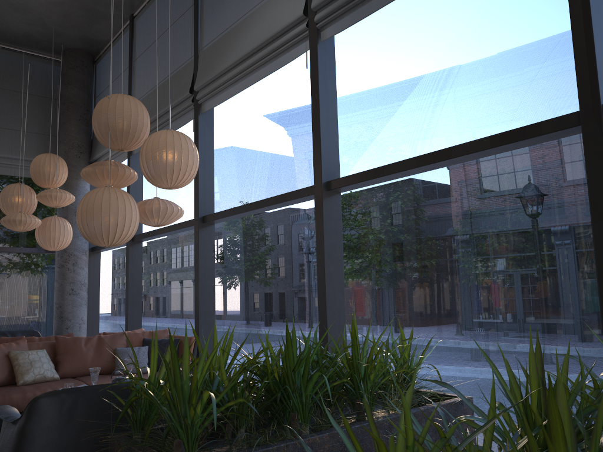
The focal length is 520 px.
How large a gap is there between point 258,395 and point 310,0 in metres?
3.36

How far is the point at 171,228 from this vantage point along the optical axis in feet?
20.9

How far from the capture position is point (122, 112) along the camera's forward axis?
421 cm

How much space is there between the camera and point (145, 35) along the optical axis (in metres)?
7.36

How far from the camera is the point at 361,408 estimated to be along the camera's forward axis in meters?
2.63

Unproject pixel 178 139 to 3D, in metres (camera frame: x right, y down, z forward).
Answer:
(-0.95, -0.67, 4.06)

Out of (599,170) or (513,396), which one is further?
(599,170)

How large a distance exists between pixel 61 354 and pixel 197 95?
309cm

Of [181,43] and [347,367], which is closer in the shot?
[347,367]

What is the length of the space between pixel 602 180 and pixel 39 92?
886 cm

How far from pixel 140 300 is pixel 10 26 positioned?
471 centimetres

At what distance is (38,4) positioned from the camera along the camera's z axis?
7.44 meters

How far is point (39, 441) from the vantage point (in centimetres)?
239

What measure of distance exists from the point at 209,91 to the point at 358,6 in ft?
7.32

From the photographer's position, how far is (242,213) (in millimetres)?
5173

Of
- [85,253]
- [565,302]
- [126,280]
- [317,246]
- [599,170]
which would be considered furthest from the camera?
[85,253]

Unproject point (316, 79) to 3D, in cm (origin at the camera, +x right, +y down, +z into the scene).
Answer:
(12, -119, 426)

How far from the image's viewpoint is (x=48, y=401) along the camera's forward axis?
7.98 ft

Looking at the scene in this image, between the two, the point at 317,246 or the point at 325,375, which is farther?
the point at 317,246

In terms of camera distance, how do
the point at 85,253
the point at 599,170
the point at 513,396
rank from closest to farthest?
1. the point at 513,396
2. the point at 599,170
3. the point at 85,253

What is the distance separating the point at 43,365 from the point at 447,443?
4.66 meters

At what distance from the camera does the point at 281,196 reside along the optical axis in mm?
4627

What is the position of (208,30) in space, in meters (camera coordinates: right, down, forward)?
(-1.04, -2.18, 5.83)
